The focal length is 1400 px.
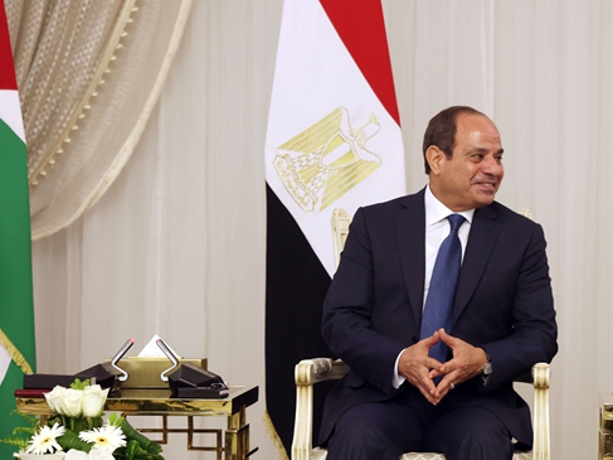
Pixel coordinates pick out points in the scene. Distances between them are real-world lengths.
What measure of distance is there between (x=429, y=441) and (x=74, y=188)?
7.51ft

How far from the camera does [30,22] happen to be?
523 cm

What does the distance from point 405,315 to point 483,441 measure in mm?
502

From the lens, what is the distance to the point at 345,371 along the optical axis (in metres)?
3.76

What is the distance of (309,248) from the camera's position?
4.47m

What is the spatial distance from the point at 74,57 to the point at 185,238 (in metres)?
0.79

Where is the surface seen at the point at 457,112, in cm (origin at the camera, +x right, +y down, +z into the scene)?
(40, -31, 370)

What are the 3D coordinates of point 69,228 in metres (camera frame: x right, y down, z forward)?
(-0.91, 0.00, 5.46)

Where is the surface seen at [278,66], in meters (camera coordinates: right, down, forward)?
(-0.09, -0.52, 4.53)

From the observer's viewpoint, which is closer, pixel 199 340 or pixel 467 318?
pixel 467 318

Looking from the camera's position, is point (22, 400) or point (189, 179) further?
point (189, 179)

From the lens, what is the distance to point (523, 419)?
11.3ft

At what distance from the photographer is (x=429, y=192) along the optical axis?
151 inches

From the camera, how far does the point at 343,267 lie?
12.4 ft

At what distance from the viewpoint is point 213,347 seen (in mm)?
5390

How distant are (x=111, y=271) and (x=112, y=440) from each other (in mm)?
2433

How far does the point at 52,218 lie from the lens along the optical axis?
5329 millimetres

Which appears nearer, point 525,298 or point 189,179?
point 525,298

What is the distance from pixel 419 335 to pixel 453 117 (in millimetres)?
584

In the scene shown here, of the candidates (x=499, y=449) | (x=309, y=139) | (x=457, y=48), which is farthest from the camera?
(x=457, y=48)

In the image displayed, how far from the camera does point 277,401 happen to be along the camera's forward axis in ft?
14.8

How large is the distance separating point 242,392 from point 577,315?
1.93m

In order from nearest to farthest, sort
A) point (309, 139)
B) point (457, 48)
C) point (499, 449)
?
point (499, 449) < point (309, 139) < point (457, 48)
